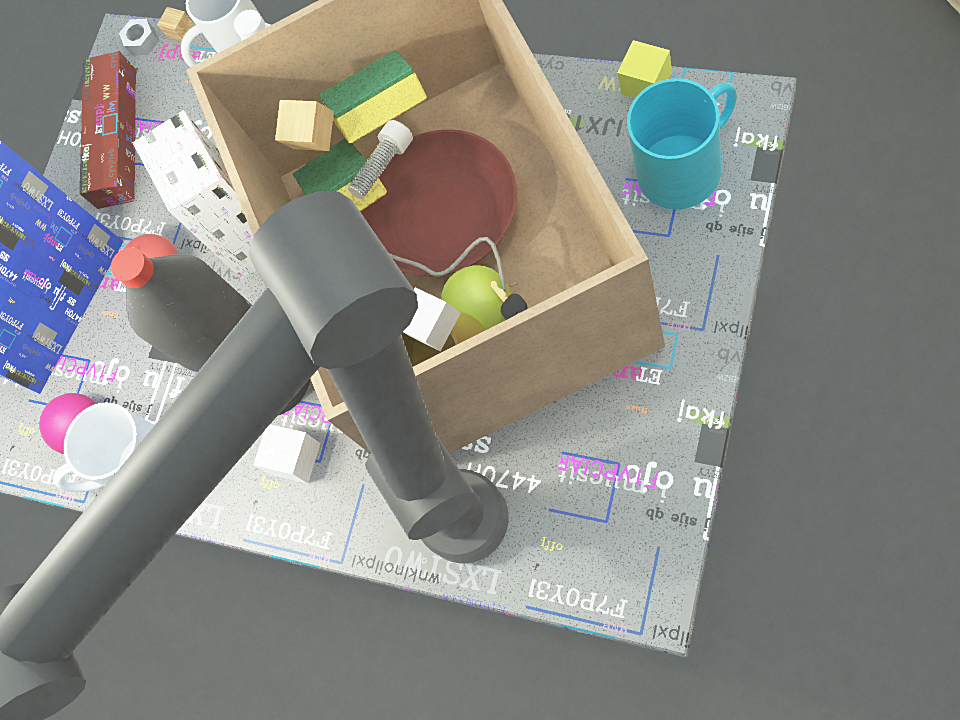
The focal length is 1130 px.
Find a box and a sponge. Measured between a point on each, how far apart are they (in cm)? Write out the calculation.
Box: at (198, 189), depth: about 110.5 cm
Sponge: at (373, 96), depth: about 112.3 cm
Offset in the image plane: about 19.5 cm
Depth offset = 112.3 - 110.5 = 1.8 cm
Total distance = sqrt(offset in the image plane^2 + depth offset^2) = sqrt(19.5^2 + 1.8^2) = 19.6 cm
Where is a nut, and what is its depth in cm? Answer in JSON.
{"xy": [135, 31], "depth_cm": 140.5}
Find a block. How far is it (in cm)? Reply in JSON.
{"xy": [643, 68], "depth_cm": 119.4}
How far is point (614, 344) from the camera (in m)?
1.070
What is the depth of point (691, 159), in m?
1.084
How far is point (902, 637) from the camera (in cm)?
168.4
